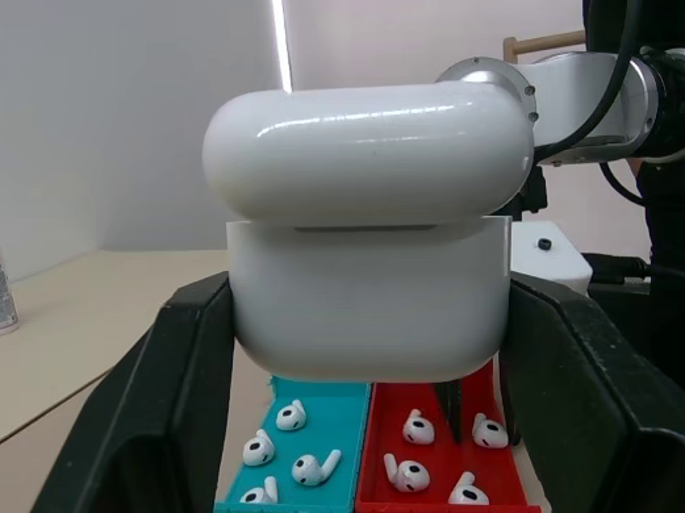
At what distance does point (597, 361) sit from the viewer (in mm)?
66

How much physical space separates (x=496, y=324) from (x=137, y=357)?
2.26 inches

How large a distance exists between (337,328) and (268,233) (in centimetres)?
2.0

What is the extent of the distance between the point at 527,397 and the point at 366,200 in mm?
42

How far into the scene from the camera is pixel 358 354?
0.296ft

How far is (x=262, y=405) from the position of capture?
35.3 cm

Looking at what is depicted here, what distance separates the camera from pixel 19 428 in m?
0.34

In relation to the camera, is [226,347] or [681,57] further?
[681,57]

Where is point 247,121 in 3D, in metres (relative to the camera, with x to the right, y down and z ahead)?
(-0.014, -0.020, 0.076)

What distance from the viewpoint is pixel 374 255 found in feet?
0.28

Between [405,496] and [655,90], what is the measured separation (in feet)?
0.80

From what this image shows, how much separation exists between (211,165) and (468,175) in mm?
38

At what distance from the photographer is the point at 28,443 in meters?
0.32

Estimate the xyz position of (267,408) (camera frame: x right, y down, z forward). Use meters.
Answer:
(-0.051, 0.104, 0.348)

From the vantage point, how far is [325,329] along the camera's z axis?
0.294 feet

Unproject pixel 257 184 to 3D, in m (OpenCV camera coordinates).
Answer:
(-0.013, -0.010, 0.076)

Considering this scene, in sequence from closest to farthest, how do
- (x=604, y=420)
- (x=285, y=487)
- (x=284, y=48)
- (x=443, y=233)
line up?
1. (x=604, y=420)
2. (x=443, y=233)
3. (x=285, y=487)
4. (x=284, y=48)

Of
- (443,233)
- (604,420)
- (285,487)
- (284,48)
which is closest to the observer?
(604,420)

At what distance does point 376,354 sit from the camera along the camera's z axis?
9.0cm

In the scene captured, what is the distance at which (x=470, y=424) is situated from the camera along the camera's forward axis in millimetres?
305

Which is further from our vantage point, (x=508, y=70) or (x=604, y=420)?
(x=508, y=70)

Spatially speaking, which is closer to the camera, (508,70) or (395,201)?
(395,201)

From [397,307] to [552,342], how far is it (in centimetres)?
2.5
